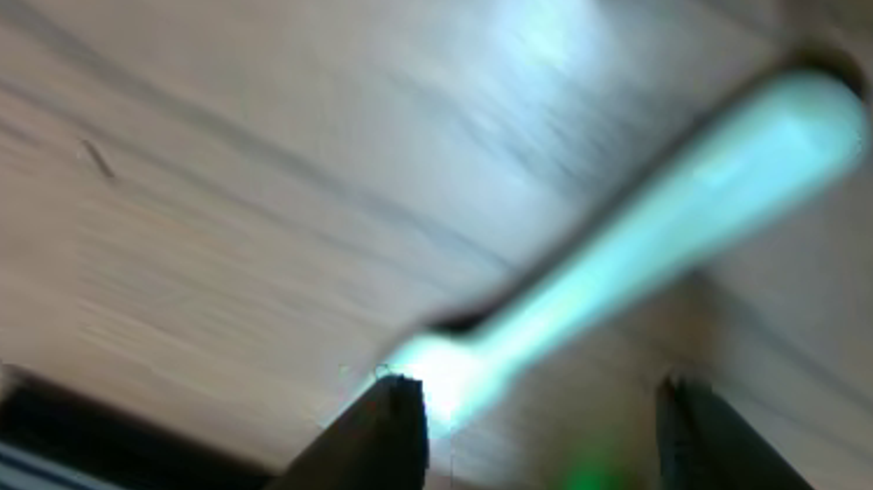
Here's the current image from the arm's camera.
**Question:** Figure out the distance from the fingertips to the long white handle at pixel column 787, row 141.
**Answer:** 7.8 centimeters

